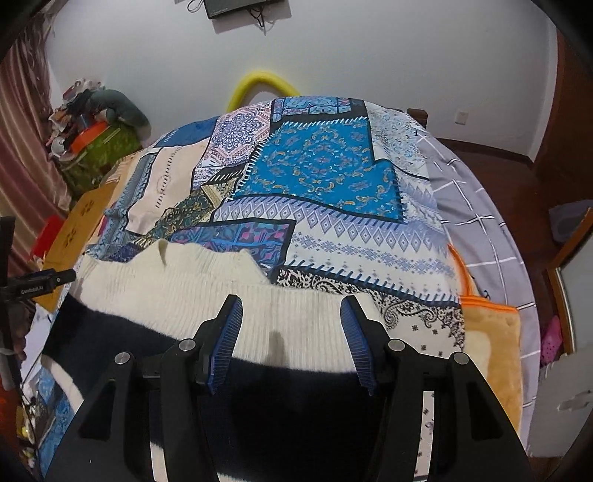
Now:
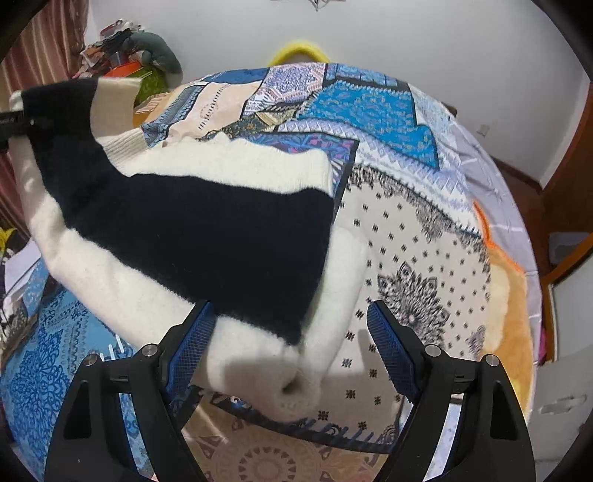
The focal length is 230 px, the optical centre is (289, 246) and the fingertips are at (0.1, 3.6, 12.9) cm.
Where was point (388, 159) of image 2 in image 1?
[334, 234]
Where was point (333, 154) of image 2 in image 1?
[263, 253]
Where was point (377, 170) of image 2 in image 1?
[309, 272]
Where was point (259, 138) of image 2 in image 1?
[196, 234]
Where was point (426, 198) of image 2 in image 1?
[377, 282]
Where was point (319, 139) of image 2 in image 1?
[251, 231]
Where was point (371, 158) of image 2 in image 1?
[310, 243]
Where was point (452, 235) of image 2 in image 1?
[413, 318]
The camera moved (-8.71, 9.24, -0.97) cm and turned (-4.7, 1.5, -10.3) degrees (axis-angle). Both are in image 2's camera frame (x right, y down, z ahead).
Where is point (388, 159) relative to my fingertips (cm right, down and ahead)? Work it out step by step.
Match in image 1: (334, 234)
Lens distortion: too large to triangulate
Depth ≈ 28.2 cm
Right of the camera ≈ 13.7 cm
Down from the camera ≈ -12.0 cm
Offset = (right, down, depth) - fingertips = (13.7, -12.0, 28.2) - (0.1, 3.6, 12.9) = (13.6, -15.6, 15.3) cm
Would the fingertips close on that exact spot? no
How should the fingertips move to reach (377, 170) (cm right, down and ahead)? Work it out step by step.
Match in image 1: (309, 272)
Lens distortion: too large to triangulate
Depth ≈ 23.4 cm
Right of the camera ≈ 9.8 cm
Down from the camera ≈ -8.5 cm
Offset = (right, down, depth) - fingertips = (9.8, -8.5, 23.4) - (0.1, 3.6, 12.9) = (9.7, -12.1, 10.5) cm
Would the fingertips close on that exact spot? no
